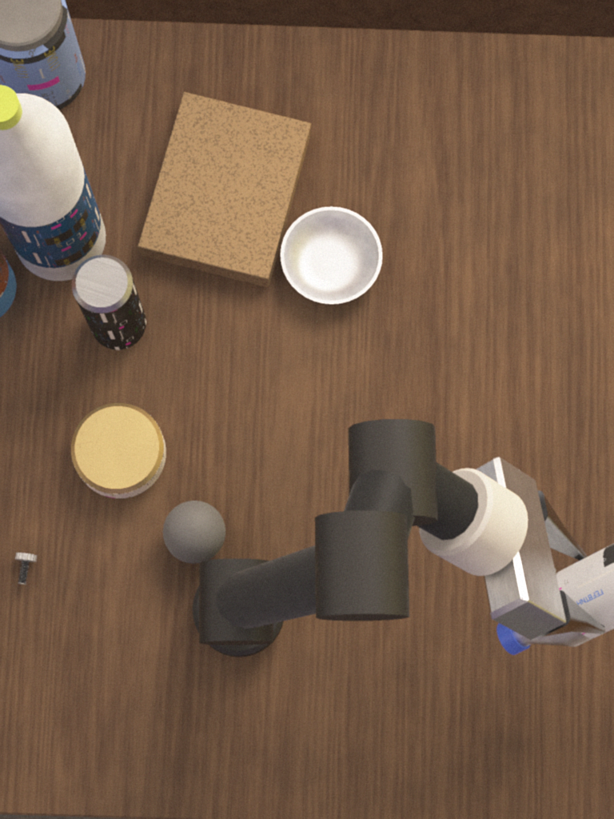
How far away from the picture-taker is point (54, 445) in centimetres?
139.1

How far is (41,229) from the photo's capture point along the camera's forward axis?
4.213 feet

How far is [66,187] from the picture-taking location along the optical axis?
1236 mm

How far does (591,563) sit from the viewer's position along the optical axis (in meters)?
1.208

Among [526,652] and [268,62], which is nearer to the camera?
[526,652]

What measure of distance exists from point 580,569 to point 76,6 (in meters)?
1.199

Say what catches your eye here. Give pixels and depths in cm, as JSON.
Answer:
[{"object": "ball", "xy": [194, 532], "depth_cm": 131.9}, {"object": "box", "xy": [225, 189], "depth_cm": 141.9}]

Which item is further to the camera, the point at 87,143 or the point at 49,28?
the point at 87,143

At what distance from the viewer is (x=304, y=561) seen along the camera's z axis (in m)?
1.054

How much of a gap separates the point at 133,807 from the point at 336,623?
0.798 ft

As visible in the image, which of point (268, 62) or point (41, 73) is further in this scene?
point (268, 62)

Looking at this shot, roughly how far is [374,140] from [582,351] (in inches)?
11.44

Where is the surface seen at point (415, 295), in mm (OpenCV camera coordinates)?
(104, -110, 1427)

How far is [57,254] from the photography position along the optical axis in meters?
1.352

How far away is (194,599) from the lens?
1.330 meters

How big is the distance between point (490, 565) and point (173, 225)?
19.43 inches

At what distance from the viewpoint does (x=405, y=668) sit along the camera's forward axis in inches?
53.19

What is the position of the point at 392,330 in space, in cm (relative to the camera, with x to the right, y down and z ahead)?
(8.1, -7.5, 141.9)
